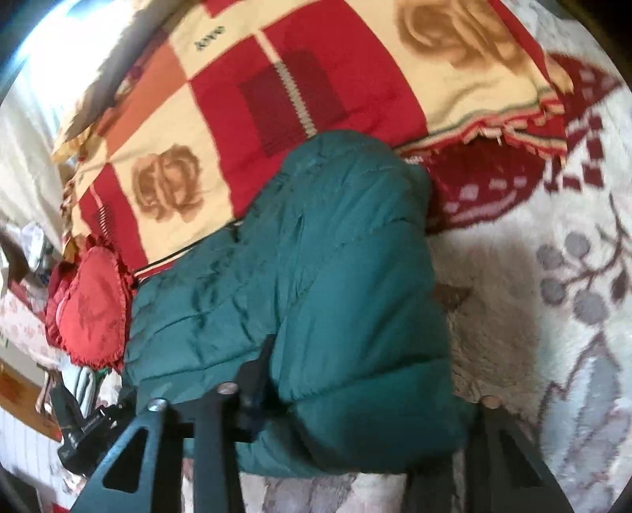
Looking through the camera, the spot at pixel (502, 338) is about 10.8 cm away.
The distance from the camera to the spot at pixel (178, 232) is 37.9 cm.
As the crow flies, the spot at pixel (230, 168) to the spot at pixel (502, 338) is 35.8 cm.
The estimated depth of the spot at pixel (230, 168) from the camera is 30.4 cm.
Comparing the spot at pixel (356, 453) with the spot at pixel (520, 321), the nearer to the camera is the spot at pixel (356, 453).
